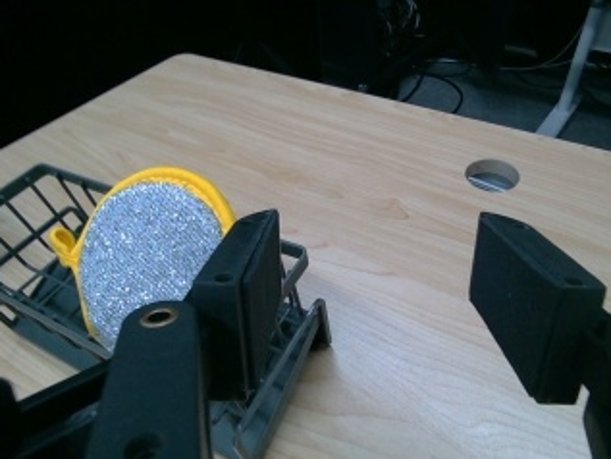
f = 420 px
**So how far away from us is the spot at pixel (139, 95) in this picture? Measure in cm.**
About 61.5 centimetres.

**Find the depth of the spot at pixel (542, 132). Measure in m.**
About 1.380 metres.

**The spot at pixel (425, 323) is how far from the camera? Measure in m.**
About 0.290 metres.

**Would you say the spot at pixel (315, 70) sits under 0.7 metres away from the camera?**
Nope.

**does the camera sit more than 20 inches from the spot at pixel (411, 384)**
Nope.

